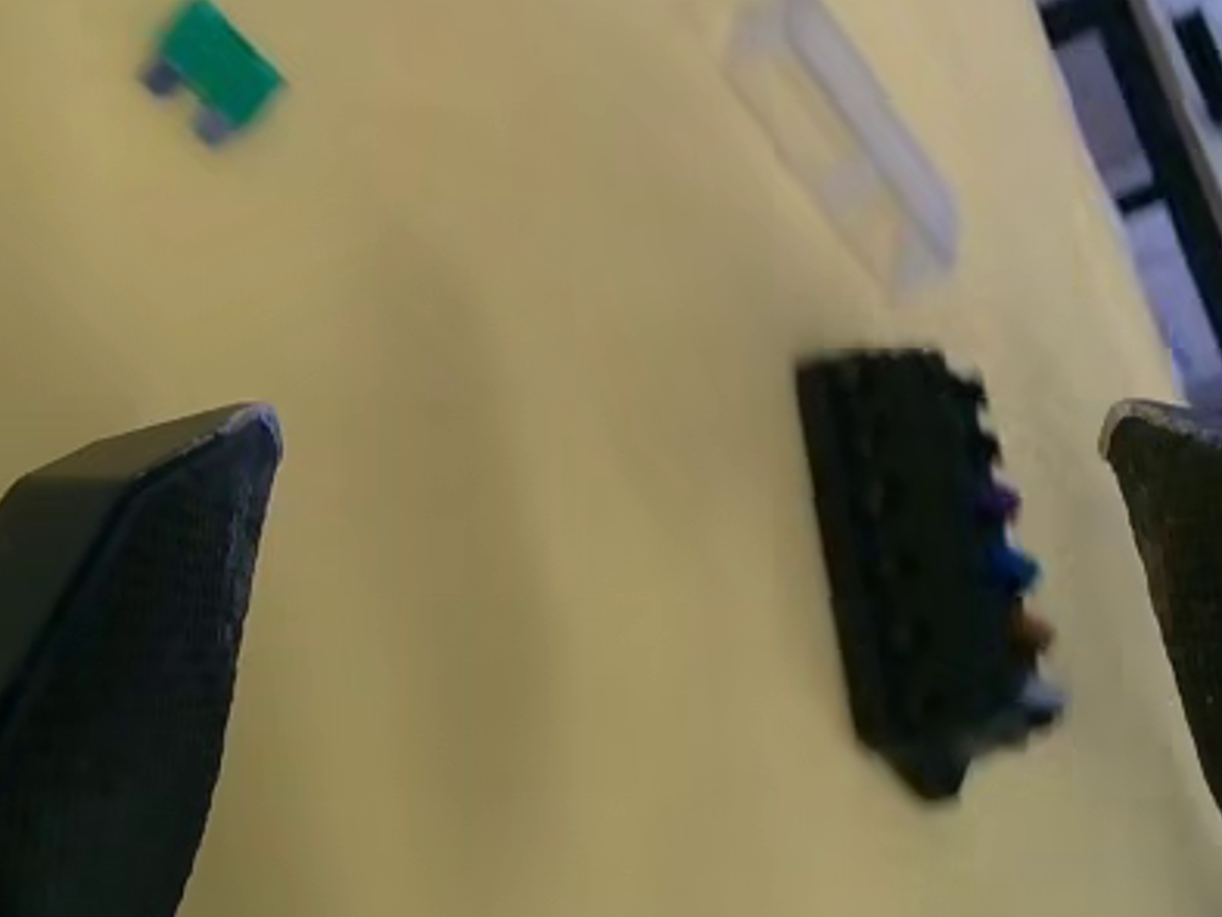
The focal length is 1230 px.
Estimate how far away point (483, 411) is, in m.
0.196
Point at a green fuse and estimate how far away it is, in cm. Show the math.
Position in the image: (206, 60)
Opposite edges: (165, 30), (253, 117)
Size in the image = √((253 - 165)² + (117 - 30)²) = 124 px
True size ≈ 1.7 cm
Depth = focal length × true size / size in the image = 1230 × 1.7 / 124 = 16.9 cm
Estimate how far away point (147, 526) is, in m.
0.074
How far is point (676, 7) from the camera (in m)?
0.323
